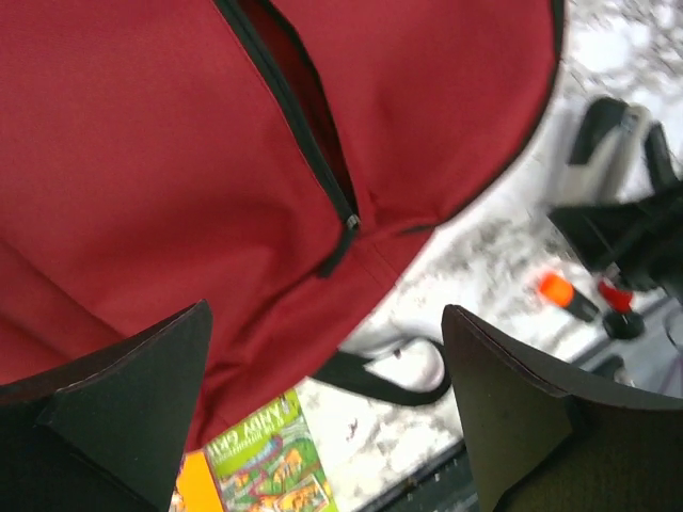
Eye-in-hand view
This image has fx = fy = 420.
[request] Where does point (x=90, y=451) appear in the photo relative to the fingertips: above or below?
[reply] Below.
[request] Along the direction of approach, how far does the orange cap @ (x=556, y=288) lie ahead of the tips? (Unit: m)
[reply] 0.179 m.
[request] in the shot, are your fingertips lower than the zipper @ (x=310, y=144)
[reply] Yes.
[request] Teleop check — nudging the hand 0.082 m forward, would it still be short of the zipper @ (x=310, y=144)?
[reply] Yes.
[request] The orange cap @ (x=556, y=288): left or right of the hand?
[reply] Right.
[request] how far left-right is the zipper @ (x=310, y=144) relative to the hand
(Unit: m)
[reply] 0.011 m left.
